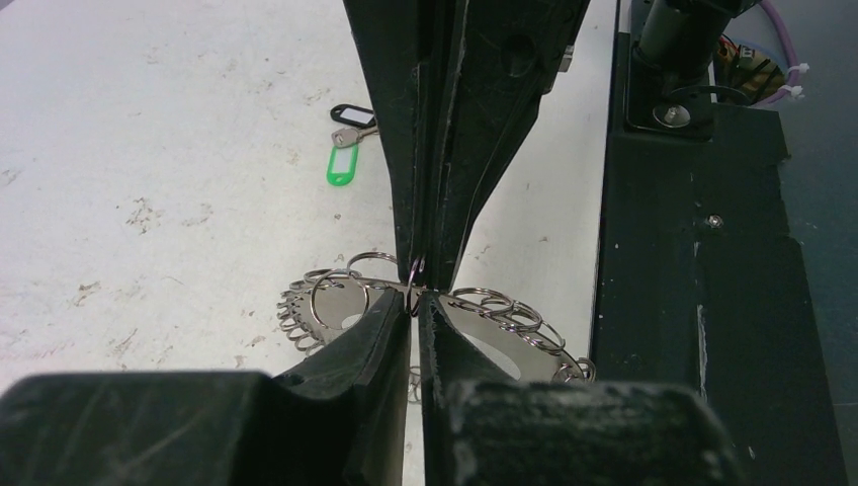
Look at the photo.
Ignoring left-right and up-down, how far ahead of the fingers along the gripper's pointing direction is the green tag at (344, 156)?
Approx. 8.4 inches.

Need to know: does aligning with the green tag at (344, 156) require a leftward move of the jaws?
Yes.

